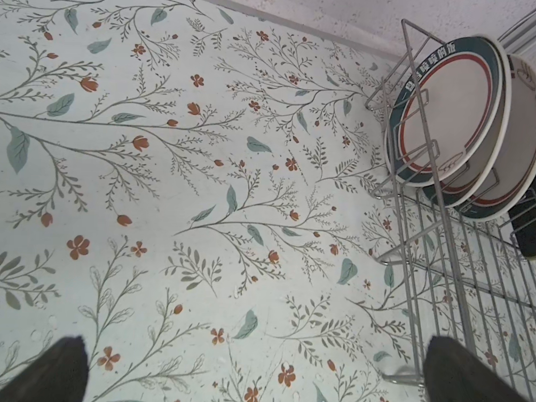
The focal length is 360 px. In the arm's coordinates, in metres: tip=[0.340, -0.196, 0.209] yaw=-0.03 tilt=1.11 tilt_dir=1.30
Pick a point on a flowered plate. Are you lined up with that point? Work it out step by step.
Flowered plate: at (470, 178)
Spot straight below the gripper: (122, 391)
Gap right in the picture ≈ 0.318 m
Gap up in the picture ≈ 0.185 m
Picture right, in the arm's axes = (cos(yaw), sin(yaw)) = (cos(-0.03), sin(-0.03)) = (1.000, -0.030)
Picture up, in the arm's axes = (-sin(yaw), cos(yaw)) = (0.030, 1.000)
Move = gap right × picture right + gap up × picture up = 0.318 × (1.000, -0.030) + 0.185 × (0.030, 1.000) = (0.324, 0.175) m
New position = tip + move = (0.340, -0.196) + (0.324, 0.175) = (0.664, -0.021) m
Distance to move = √(0.324² + 0.175²) = 0.368 m
Lined up (within 0.02 m)? 0.368 ≥ 0.02, so no
